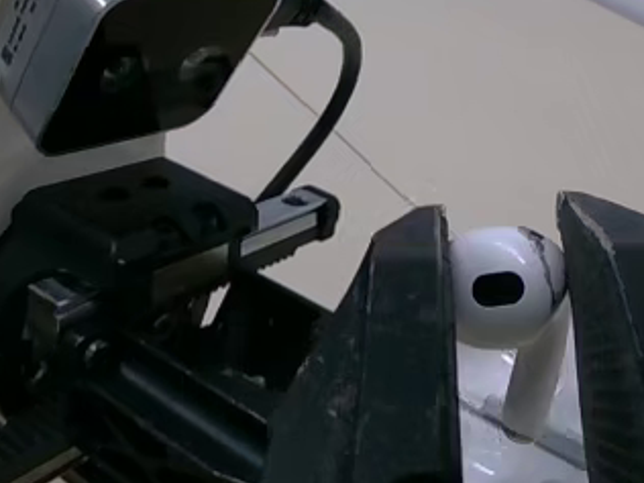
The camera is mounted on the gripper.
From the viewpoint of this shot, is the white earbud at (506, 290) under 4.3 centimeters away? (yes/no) No
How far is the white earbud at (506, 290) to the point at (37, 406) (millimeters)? About 100 millimeters
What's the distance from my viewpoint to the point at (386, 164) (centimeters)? About 50.2 centimeters
